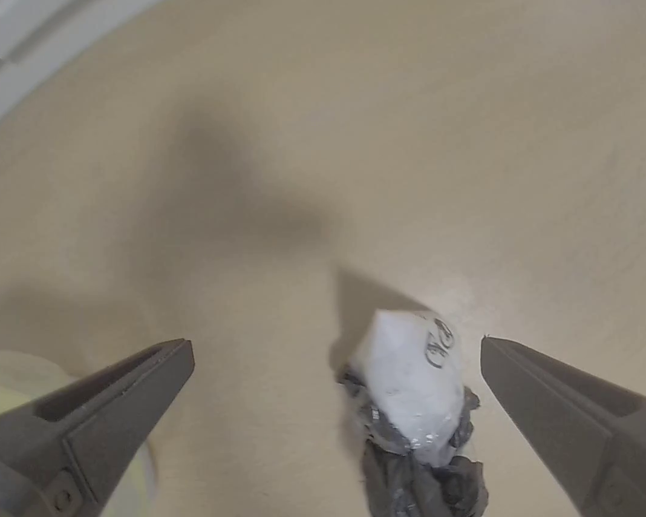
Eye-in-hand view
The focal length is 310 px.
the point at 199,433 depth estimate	291 millimetres
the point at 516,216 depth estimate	255 millimetres
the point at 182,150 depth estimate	287 millimetres
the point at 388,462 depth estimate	198 millimetres
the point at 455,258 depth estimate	262 millimetres
